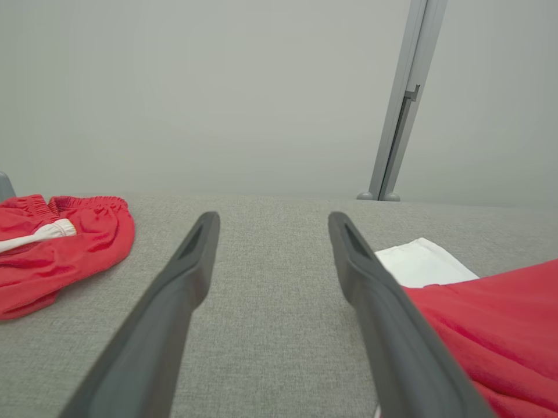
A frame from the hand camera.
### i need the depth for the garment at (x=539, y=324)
around 203mm

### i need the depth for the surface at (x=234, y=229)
around 336mm

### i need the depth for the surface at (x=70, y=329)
around 212mm

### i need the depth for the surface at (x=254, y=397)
around 176mm

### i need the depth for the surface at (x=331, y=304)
around 239mm

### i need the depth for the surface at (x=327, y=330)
around 218mm

